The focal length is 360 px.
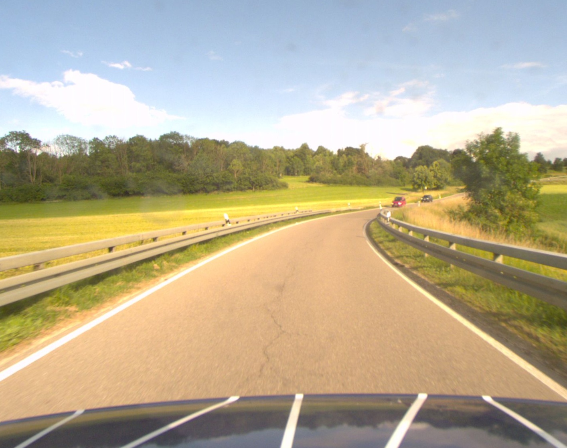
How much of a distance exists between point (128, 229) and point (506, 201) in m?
54.7

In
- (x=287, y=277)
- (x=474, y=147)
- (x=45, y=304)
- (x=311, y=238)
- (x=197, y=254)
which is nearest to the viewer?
(x=45, y=304)

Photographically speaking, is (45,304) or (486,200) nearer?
(45,304)

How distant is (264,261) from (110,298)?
196 inches

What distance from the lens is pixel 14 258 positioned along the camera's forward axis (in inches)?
1538

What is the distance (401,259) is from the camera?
10463mm

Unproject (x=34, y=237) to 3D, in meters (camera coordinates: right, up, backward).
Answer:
(-36.92, -1.90, -56.21)

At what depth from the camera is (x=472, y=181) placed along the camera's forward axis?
23.5 m

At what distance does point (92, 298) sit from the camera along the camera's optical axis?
6.50m

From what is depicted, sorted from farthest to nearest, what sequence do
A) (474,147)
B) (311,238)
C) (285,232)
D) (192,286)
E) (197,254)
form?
(474,147)
(285,232)
(311,238)
(197,254)
(192,286)

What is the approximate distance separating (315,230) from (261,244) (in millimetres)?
7249

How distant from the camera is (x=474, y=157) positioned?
2325 cm

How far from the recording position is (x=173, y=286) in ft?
25.3

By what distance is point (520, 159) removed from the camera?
2199 centimetres

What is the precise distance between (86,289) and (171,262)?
3.14 meters

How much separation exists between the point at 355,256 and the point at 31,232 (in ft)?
219

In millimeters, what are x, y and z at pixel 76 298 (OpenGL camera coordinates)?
(-3480, -1253, -6375)

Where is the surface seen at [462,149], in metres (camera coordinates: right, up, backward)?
(12.08, 5.00, -23.87)

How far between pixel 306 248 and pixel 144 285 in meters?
6.61

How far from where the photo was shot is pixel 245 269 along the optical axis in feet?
31.5

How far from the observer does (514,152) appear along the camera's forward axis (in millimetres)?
21966

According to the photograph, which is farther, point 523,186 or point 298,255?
point 523,186
